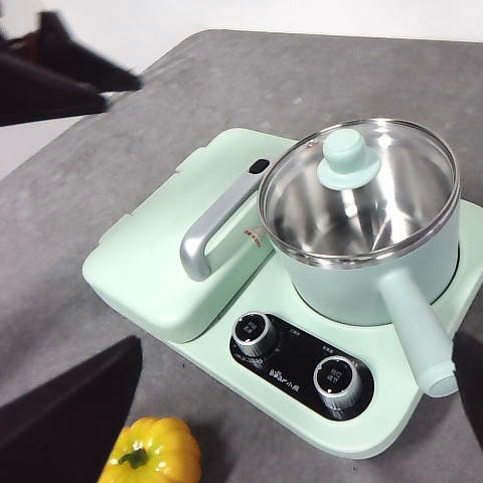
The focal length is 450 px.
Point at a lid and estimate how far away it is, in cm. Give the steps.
Position in the image: (365, 188)
Opposite edges: (265, 224), (454, 161)
Apparent span = √((454 - 265)² + (224 - 161)²) = 199 px
Real span ≈ 15.2 cm
Depth = focal length × real span / apparent span = 450 × 15.2 / 199 = 34.4 cm
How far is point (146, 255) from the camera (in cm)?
45.1
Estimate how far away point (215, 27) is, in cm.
103.3
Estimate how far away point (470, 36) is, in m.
0.718
